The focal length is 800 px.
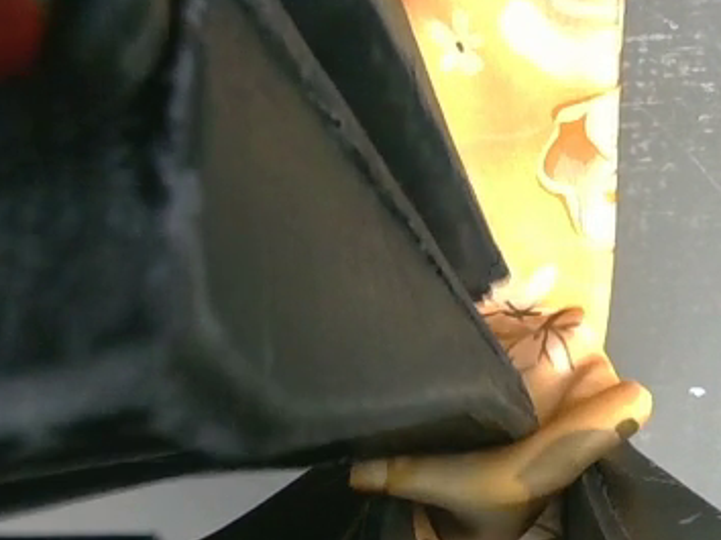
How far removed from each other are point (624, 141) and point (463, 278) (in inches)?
1.73

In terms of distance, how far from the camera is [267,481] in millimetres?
162

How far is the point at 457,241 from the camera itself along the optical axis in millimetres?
102

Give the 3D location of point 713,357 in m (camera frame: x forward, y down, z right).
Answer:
(0.140, 0.016, 0.066)

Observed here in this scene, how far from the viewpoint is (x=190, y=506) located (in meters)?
0.166

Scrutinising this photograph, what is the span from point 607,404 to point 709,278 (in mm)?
40

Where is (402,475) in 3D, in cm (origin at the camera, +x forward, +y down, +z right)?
(10.3, 2.7, 0.5)

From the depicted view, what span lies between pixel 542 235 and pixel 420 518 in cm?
4.9

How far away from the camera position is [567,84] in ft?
0.398

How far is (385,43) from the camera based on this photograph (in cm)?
7.6

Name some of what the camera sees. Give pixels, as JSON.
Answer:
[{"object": "tie", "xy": [528, 15]}]

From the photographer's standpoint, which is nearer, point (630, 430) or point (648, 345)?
point (630, 430)

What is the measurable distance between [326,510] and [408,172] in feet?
0.127

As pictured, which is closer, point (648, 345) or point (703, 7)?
point (703, 7)

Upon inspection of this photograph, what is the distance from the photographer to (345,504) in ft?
0.298

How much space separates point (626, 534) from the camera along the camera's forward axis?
77mm

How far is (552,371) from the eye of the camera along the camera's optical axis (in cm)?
11.6
